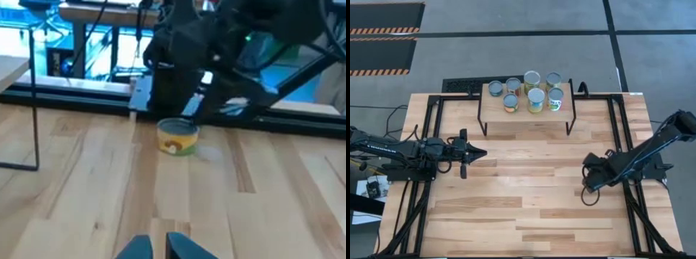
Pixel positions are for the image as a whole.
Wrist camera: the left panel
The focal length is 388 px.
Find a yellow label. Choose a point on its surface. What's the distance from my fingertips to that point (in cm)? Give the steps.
Where the fingertips would meet: pixel (156, 250), depth ≈ 11.0 cm
Yellow label: pixel (179, 140), depth ≈ 57.3 cm
Forward = object depth − fingertip depth = 57.3 − 11.0 = 46.3 cm
Right of the fingertips ≈ 7.7 cm
Down from the fingertips ≈ -8.3 cm
Distance = √(forward² + right² + down²) = √(46.3² + 7.7² + (-8.3)²) = 47.7 cm
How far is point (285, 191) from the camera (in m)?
0.52
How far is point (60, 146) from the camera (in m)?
0.58
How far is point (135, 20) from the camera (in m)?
1.83
